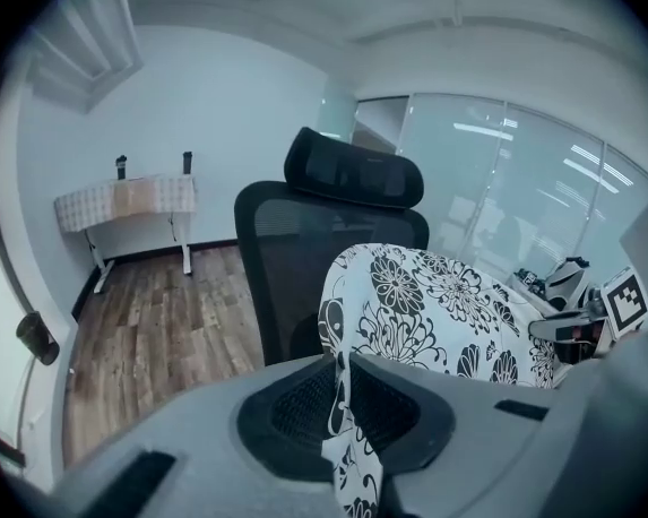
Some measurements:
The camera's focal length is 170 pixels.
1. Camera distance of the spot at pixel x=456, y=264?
The depth is 217 mm.
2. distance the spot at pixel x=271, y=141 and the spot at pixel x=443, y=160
It's about 1891 mm.
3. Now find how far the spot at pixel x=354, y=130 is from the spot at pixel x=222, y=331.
My estimate is 3009 mm.
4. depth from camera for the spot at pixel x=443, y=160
About 1454 mm.
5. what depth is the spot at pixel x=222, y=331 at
It's about 996 mm away.
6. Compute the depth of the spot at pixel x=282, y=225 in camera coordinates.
335 mm, roughly.
